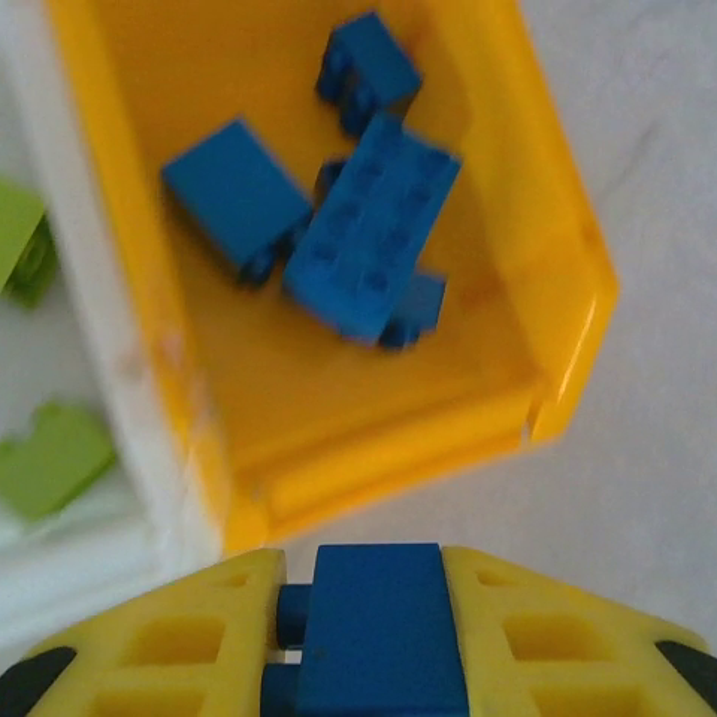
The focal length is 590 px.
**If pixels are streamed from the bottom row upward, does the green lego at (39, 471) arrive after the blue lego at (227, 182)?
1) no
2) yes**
1)

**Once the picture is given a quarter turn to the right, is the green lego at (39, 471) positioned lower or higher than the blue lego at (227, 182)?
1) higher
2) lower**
1)

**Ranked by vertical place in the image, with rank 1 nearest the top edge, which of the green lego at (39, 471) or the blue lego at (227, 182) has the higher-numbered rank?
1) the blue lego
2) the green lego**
2)

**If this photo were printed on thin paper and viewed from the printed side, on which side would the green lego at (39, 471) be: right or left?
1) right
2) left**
2)

